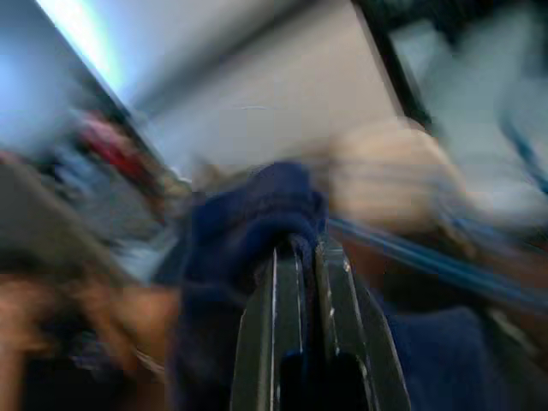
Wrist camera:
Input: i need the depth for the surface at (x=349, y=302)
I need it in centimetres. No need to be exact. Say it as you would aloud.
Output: seven centimetres
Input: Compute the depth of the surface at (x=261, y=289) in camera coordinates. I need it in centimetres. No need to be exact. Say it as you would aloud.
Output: eight centimetres
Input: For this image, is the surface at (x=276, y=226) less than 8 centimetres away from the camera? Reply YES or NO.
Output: NO
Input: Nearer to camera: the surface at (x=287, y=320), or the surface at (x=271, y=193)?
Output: the surface at (x=287, y=320)
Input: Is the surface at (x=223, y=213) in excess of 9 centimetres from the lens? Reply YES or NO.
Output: YES
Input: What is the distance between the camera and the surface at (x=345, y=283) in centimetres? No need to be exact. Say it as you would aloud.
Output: eight centimetres
